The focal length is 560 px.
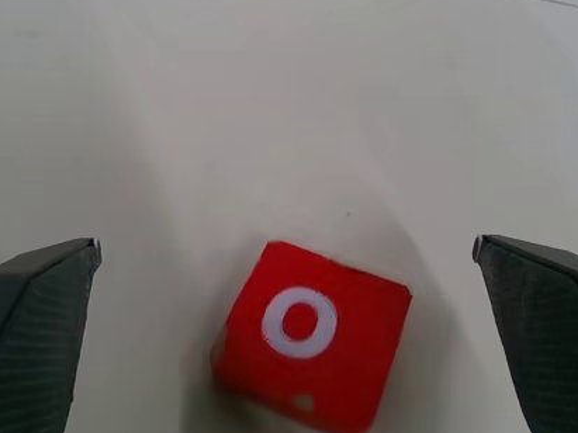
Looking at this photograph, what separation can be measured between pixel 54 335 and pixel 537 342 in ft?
0.230

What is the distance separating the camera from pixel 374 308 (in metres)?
0.098

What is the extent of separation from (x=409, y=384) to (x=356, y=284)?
0.020 m

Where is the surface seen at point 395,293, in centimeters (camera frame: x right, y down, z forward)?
(1.9, 1.4, 10.0)

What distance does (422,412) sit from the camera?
0.096 metres

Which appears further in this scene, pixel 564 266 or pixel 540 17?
pixel 540 17

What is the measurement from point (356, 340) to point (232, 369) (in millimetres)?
21

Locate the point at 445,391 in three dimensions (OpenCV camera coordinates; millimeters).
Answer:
(27, 31, 98)

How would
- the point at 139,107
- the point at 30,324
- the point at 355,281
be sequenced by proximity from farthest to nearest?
the point at 139,107 → the point at 355,281 → the point at 30,324

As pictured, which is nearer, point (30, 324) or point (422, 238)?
point (30, 324)

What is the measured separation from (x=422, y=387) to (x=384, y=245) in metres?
0.031

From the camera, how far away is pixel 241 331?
0.094m

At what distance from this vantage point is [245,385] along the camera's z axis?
0.299 feet

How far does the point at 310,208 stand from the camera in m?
0.123

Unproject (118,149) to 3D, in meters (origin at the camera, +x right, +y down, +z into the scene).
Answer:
(-0.042, -0.017, 0.136)

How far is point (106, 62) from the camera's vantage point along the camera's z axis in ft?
0.514

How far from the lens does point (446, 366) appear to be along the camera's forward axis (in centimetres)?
10.1

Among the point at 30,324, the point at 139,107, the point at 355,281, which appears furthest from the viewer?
the point at 139,107

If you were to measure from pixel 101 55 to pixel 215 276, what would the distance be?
84 millimetres

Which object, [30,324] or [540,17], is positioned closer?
[30,324]

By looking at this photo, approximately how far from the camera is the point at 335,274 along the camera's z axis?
0.101m

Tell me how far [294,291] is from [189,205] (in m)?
0.038

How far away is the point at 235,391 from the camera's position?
9.5 centimetres
